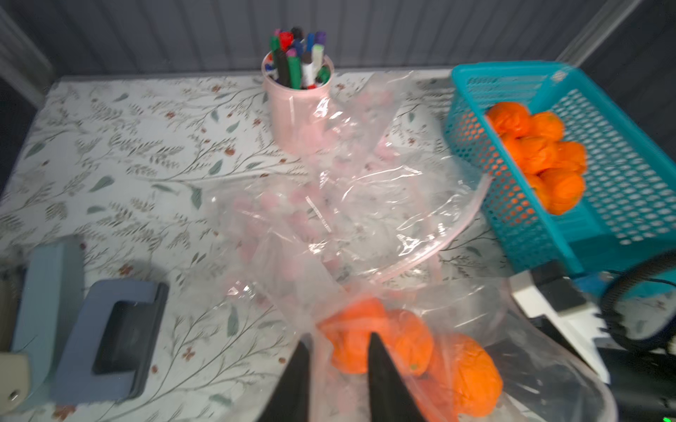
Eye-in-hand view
For the jaws to reach the larger orange located at (463, 371), they need to travel 10.8 centimetres to the right, 12.0 centimetres down and 6.1 centimetres forward.
Taken left-right from the claw, the pen cup is located 5.5 centimetres to the left.
According to the wrist camera, the pen cup sits relative to the claw's center line at 3.9 centimetres up.
The forward offset of the pen cup from the gripper's fingertips along the approach axis is 29.1 centimetres.
